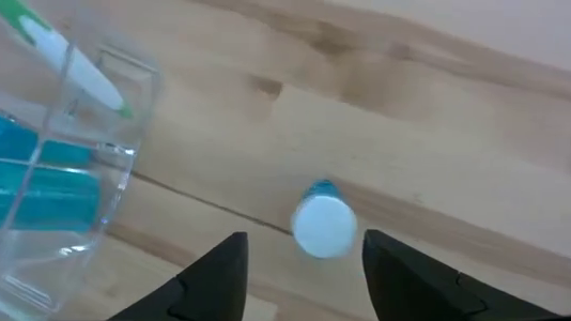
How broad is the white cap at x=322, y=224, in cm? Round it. 2cm
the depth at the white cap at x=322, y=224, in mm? 125mm
